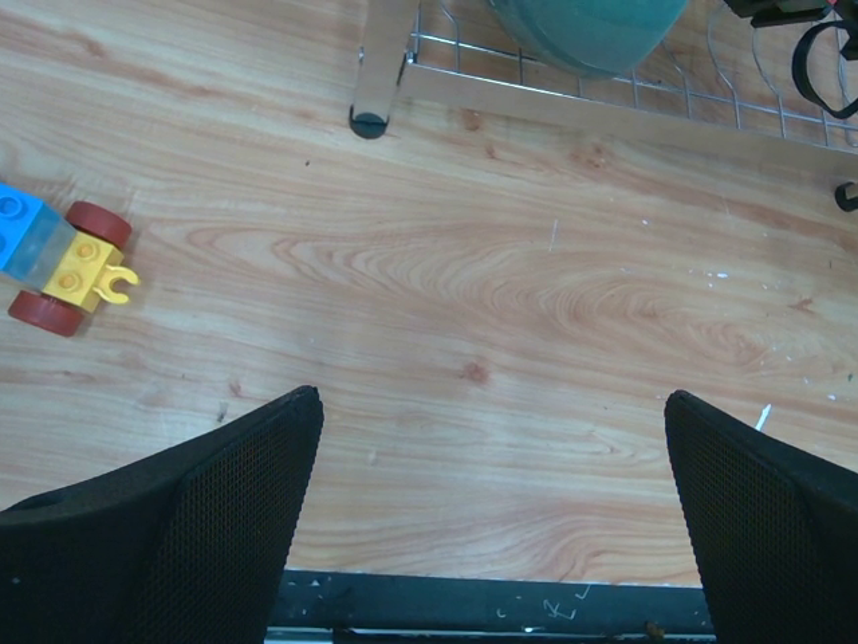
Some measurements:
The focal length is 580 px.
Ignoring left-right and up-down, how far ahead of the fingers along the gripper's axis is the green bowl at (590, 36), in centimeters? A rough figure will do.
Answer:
20 centimeters.
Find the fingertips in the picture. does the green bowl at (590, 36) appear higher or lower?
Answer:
Higher.
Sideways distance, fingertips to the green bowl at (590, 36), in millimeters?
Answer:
Right by 43 millimeters.
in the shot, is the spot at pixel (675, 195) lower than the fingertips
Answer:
No.
